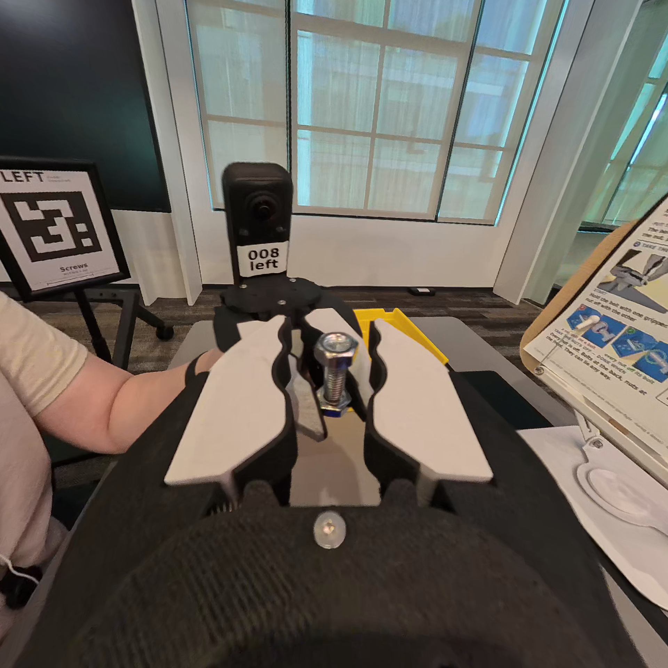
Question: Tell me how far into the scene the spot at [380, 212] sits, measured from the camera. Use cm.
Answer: About 288.0 centimeters.

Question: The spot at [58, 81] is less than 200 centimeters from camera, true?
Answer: Yes.

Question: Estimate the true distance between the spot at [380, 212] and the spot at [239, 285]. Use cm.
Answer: About 297.6 centimeters apart.

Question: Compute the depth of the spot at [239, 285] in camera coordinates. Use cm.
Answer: Around 22.1 centimeters.

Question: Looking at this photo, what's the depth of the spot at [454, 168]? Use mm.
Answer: Around 2794 millimeters.

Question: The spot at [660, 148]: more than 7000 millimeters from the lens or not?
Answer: No.

